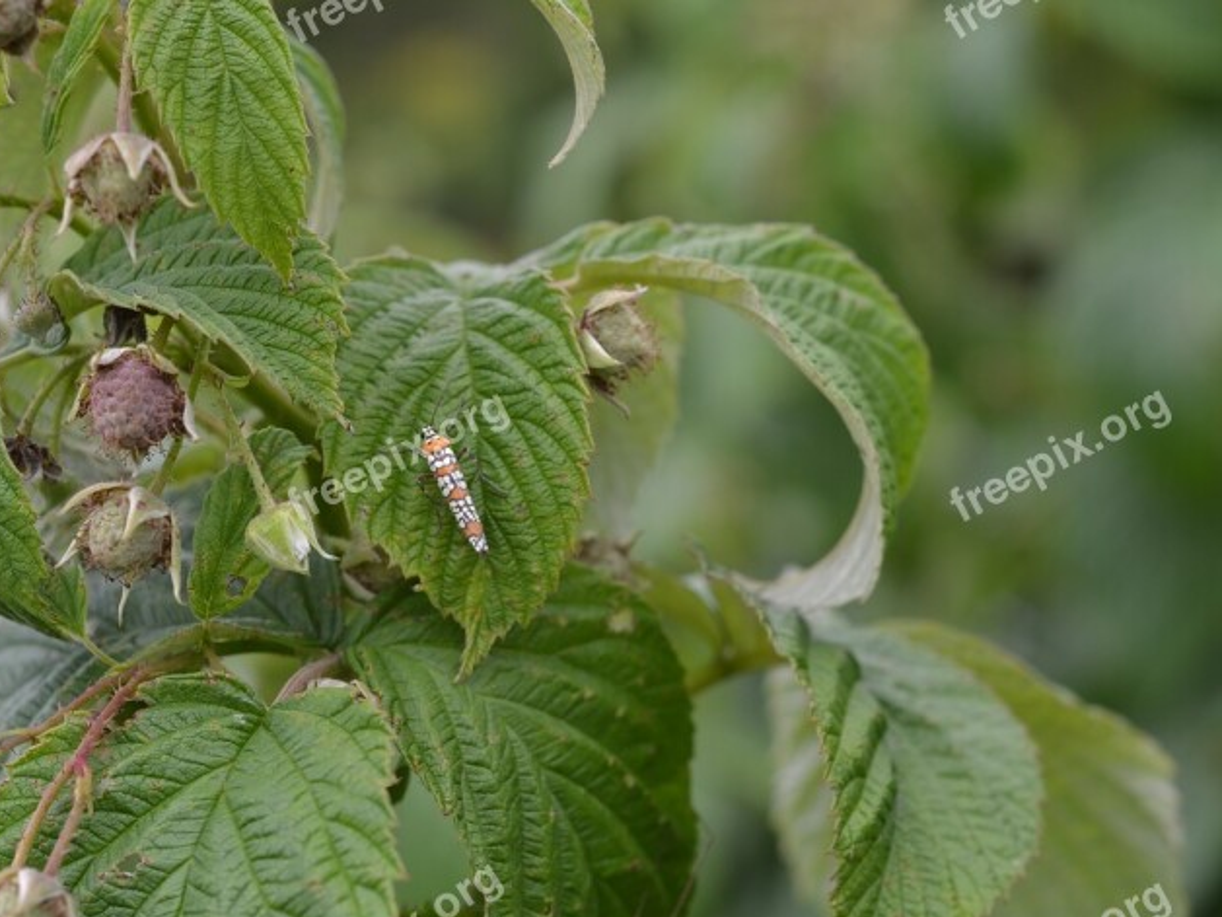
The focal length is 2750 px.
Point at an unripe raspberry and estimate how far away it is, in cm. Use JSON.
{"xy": [125, 536], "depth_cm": 25.6}
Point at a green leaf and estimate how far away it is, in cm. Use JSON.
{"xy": [555, 781], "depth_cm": 27.5}
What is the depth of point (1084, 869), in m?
0.339
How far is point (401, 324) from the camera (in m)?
0.278
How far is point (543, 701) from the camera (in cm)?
27.7
